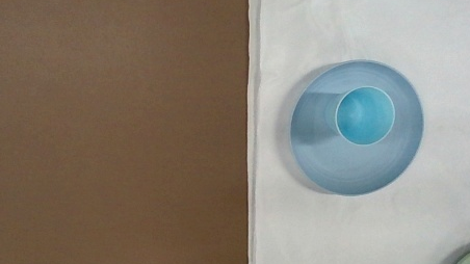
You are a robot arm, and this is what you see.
If the blue plate at (323, 149) and the cup were both measured, the longer would be the blue plate.
Given the location of the blue plate at (323, 149), the move that brings the cup at (363, 114) there in camera terms is 5 centimeters left, 5 centimeters down and 2 centimeters forward.
